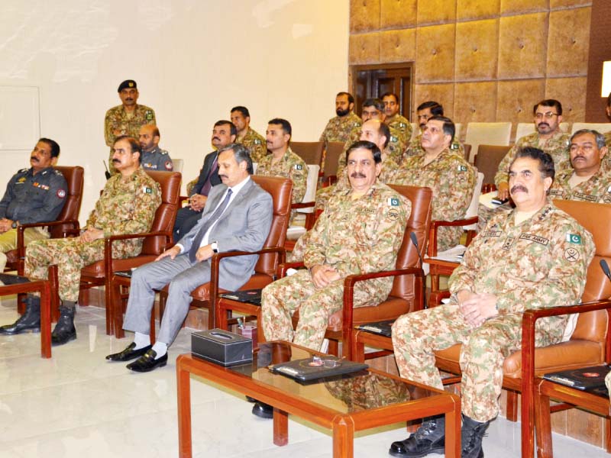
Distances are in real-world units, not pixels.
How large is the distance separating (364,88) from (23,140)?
4771 mm

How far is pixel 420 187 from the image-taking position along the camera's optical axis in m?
3.94

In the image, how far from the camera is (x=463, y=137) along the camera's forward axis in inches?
371

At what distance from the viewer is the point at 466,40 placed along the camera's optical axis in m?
9.51

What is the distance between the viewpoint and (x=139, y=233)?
520 centimetres

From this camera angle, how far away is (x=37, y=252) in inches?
203

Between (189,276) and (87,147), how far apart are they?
207 inches

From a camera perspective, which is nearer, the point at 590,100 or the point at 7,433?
the point at 7,433

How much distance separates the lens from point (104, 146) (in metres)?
9.32

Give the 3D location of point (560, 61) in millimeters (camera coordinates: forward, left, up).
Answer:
(8570, -2719, 1784)

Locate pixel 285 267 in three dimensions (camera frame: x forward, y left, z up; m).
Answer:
(4.11, 0.10, -0.20)

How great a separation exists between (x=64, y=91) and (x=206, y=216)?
4883 mm

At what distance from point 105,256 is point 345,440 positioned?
310cm

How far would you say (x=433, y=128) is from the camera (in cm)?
529

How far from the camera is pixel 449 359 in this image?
314 centimetres

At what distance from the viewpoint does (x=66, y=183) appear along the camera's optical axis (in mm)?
6008

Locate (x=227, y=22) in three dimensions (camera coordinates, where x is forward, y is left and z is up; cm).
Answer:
(1017, 98, 261)

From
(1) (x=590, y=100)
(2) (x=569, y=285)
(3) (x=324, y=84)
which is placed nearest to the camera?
(2) (x=569, y=285)

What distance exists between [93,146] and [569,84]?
5312 millimetres

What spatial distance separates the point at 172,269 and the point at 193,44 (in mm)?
5849

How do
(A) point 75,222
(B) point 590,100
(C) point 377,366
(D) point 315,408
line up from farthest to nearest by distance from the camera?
1. (B) point 590,100
2. (A) point 75,222
3. (C) point 377,366
4. (D) point 315,408

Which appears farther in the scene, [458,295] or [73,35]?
[73,35]
